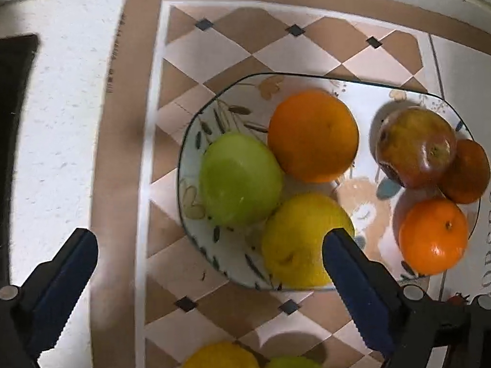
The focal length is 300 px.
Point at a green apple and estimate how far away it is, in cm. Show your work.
Position in the image: (242, 177)
Edge pixels: (240, 134), (240, 225)
Size in the image = 225 − 134 = 91 px
True size ≈ 5.7 cm
Depth = focal length × true size / size in the image = 300 × 5.7 / 91 = 18.8 cm
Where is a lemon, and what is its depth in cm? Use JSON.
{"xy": [293, 237], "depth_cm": 15.8}
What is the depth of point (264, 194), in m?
0.174
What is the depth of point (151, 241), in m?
0.223
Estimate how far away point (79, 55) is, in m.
0.254
